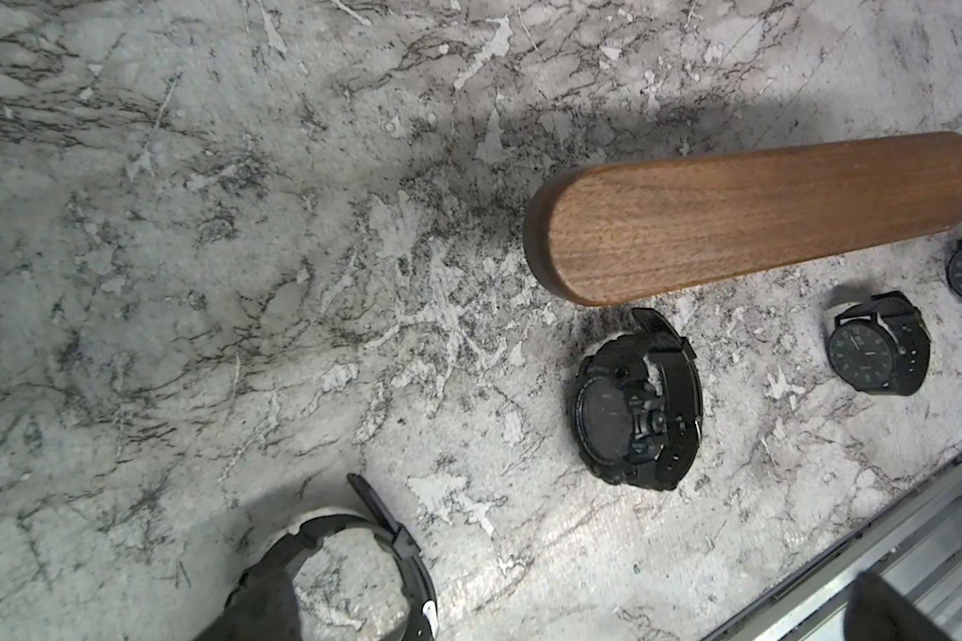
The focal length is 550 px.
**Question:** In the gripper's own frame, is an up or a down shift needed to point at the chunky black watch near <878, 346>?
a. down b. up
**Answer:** a

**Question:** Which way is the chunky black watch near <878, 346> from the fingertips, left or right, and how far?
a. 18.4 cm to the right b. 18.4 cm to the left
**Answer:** a

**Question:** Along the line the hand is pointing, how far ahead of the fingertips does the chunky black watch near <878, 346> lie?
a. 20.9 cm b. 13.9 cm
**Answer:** a

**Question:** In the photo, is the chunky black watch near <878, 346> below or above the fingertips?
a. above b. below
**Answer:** a

